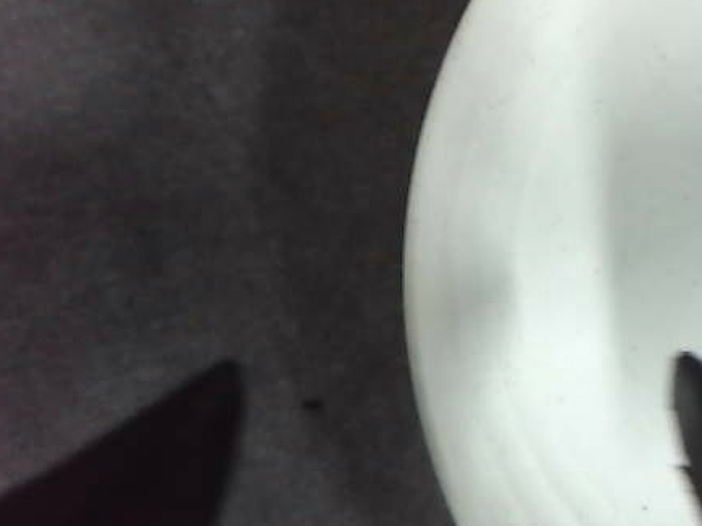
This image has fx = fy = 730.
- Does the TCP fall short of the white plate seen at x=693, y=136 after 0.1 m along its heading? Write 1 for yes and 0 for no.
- 0
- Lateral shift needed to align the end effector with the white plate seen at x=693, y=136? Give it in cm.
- 4.9 cm to the right
